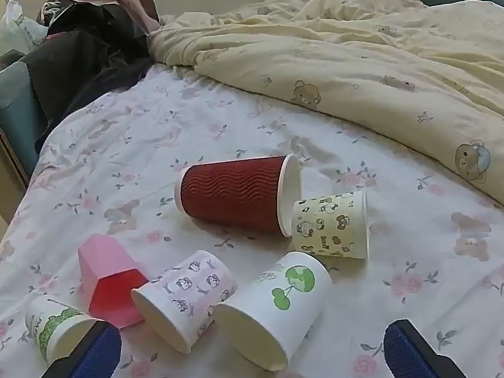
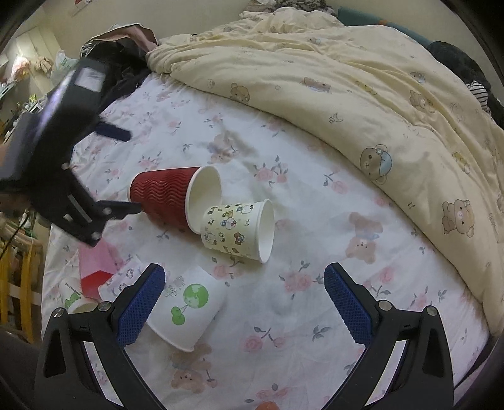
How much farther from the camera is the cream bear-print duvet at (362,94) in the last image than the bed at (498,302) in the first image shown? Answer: 1.5 inches
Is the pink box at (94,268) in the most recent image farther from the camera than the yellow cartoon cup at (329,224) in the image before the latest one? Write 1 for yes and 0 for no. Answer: 0
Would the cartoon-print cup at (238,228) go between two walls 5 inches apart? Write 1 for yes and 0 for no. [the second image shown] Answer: 1
